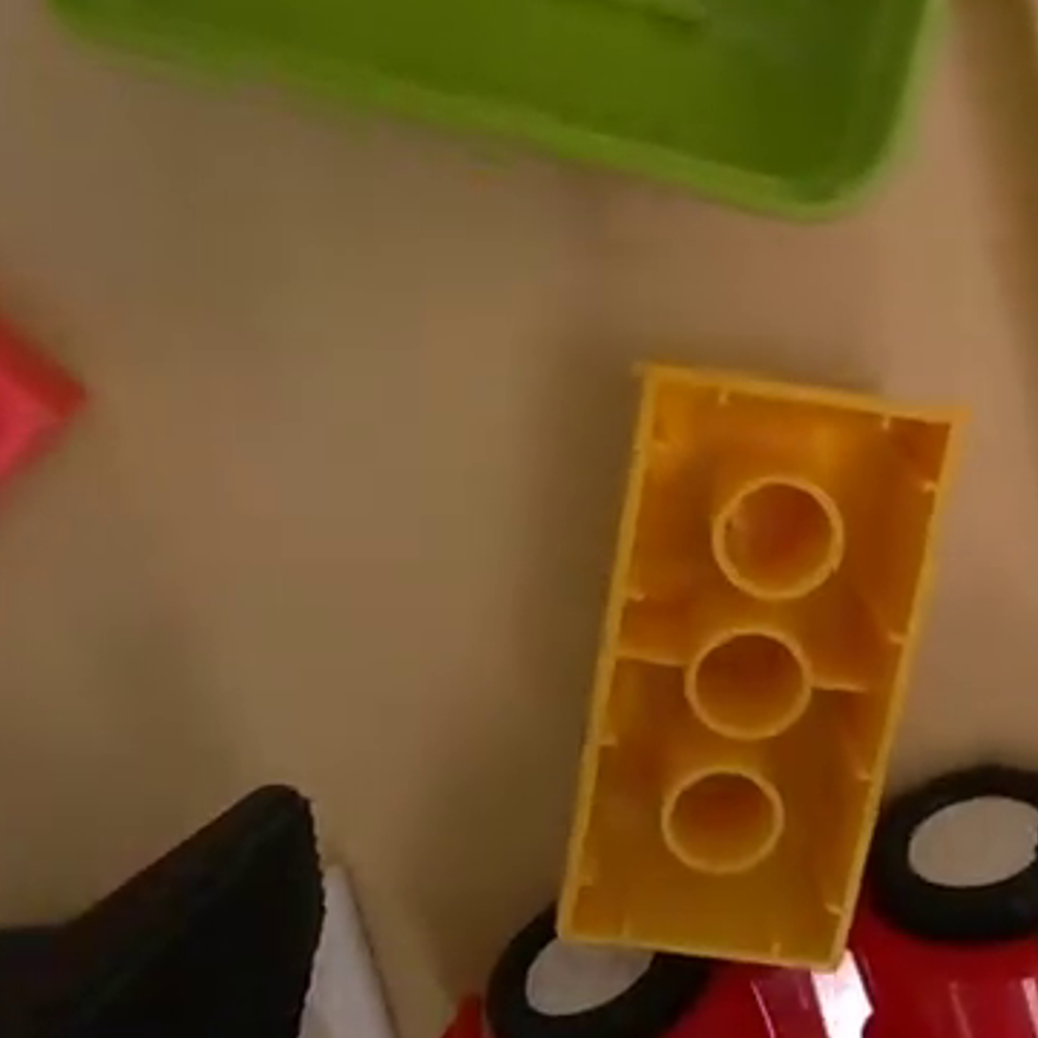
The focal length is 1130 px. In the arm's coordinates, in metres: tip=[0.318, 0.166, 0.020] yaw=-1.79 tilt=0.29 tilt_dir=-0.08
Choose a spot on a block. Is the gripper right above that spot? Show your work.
Block: pixel (780, 501)
Spot straight below the gripper: (690, 706)
Gap right in the image ≈ 0.009 m
Gap up in the image ≈ 0.023 m
Image right, in the arm's axes = (cos(yaw), sin(yaw)) = (cos(-1.79), sin(-1.79)) = (-0.217, -0.976)
Image up, in the arm's axes = (-sin(yaw), cos(yaw)) = (0.976, -0.217)
Move = gap right × image right + gap up × image up = 0.009 × (-0.217, -0.976) + 0.023 × (0.976, -0.217) = (0.020, -0.014) m
Target = tip + move = (0.318, 0.166) + (0.020, -0.014) = (0.338, 0.152) m
Distance to move = √(0.020² + (-0.014)²) = 0.024 m
Lined up (within 0.02 m)? 0.024 ≥ 0.02, so no
